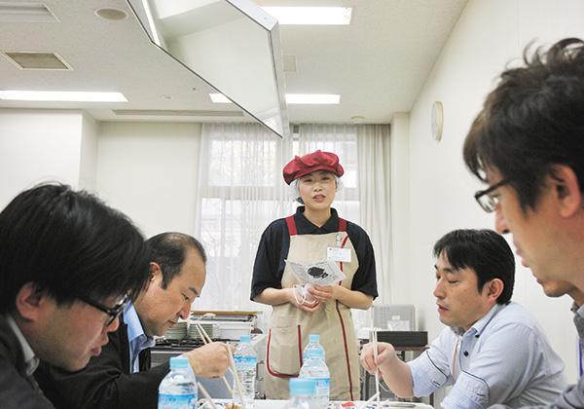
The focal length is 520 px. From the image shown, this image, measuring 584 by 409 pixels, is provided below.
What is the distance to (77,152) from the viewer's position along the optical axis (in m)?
5.51

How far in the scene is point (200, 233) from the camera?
5.79 m

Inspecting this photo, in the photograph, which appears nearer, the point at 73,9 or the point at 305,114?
the point at 73,9

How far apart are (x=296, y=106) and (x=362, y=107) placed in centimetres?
68

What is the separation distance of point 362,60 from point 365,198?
1875 mm

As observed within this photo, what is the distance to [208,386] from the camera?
211cm

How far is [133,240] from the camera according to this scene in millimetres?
930

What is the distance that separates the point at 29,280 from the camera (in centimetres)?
83

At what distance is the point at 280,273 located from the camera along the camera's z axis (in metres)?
2.41

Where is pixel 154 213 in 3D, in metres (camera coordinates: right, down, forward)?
(-1.55, 0.10, 5.91)

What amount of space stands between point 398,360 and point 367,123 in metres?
4.42

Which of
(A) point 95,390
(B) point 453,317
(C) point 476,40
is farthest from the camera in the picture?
(C) point 476,40

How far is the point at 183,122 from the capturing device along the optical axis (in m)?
6.02

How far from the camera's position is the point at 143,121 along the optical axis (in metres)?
6.02

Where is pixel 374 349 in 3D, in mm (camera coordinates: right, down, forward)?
(249, 437, 1587)

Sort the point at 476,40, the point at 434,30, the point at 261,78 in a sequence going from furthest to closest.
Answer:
the point at 434,30
the point at 476,40
the point at 261,78

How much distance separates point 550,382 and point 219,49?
4.64 ft

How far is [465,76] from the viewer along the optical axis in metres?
3.36

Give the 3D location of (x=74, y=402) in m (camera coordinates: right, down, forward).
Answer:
(-0.48, 0.44, 1.16)

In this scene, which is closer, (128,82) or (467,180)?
(467,180)

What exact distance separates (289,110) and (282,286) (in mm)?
3347

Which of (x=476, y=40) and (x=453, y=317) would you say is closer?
(x=453, y=317)

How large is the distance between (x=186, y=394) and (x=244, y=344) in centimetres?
62
